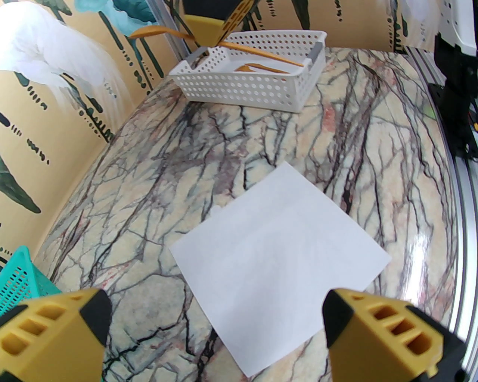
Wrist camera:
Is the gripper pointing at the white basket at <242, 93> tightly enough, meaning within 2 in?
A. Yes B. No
B

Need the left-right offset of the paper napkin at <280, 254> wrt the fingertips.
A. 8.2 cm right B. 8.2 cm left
A

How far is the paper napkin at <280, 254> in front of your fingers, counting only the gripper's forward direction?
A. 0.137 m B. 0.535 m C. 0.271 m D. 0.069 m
A

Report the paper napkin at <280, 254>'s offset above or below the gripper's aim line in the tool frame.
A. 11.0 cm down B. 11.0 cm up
A

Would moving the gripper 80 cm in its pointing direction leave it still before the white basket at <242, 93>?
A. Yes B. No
B

